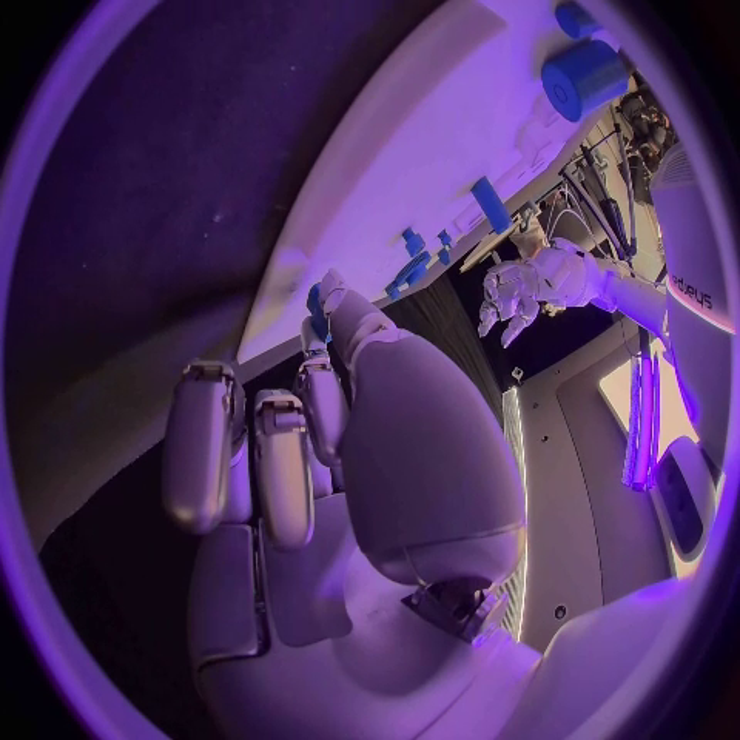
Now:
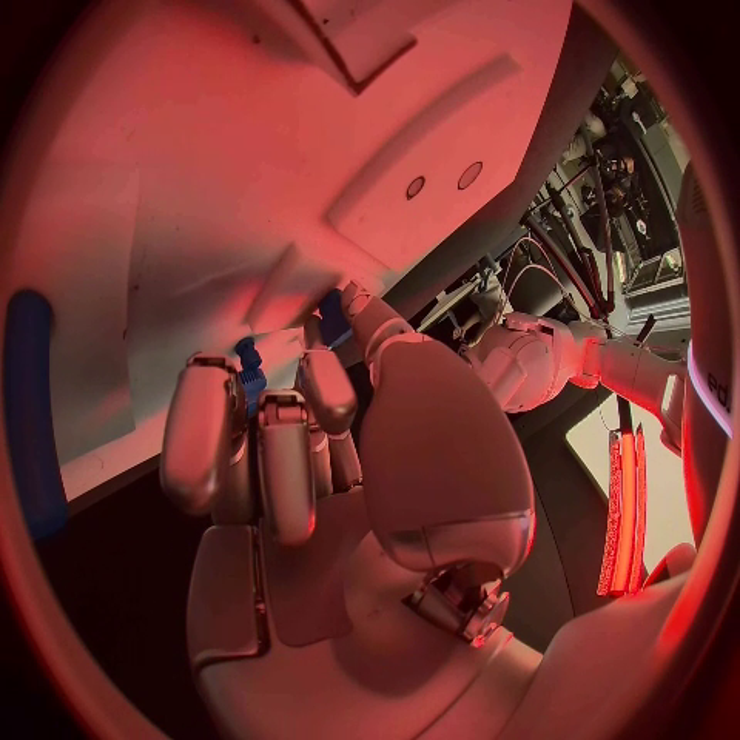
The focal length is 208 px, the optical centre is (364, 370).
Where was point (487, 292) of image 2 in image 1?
[528, 232]
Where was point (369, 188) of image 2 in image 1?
[507, 179]
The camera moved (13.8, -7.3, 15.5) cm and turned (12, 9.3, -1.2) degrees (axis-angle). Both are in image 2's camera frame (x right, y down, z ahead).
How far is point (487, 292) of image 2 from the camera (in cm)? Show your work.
Same point in image 1: (528, 232)
Lens distortion: too large to triangulate
Depth by eye: about 130.4 cm
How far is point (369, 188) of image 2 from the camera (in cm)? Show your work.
Same point in image 1: (507, 179)
Lens distortion: too large to triangulate
Depth by eye: about 7.5 cm
